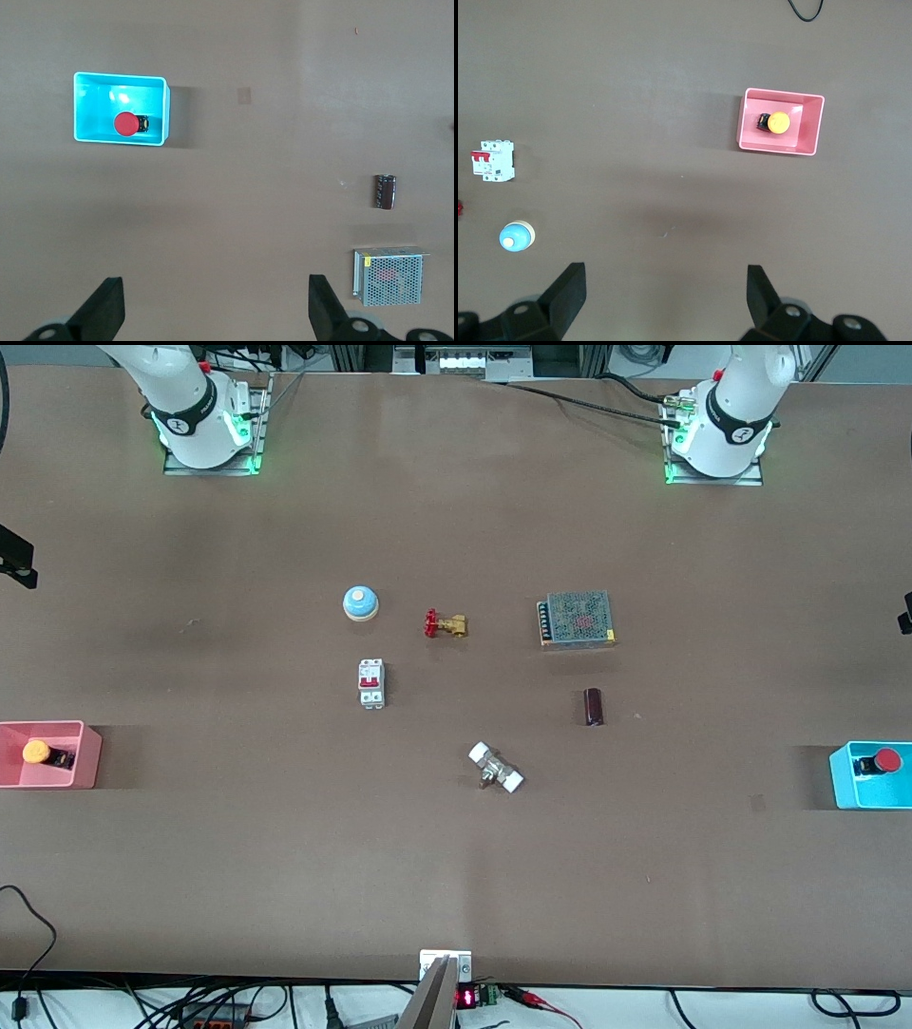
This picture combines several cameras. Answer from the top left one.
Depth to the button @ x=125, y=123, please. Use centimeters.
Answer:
49.4 cm
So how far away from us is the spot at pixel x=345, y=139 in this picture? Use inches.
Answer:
22.6 in
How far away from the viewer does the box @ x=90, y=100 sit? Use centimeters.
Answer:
54.3 cm
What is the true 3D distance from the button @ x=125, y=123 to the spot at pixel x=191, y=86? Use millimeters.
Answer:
141 mm
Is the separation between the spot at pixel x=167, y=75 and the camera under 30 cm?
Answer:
No
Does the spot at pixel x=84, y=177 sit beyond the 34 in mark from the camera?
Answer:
No
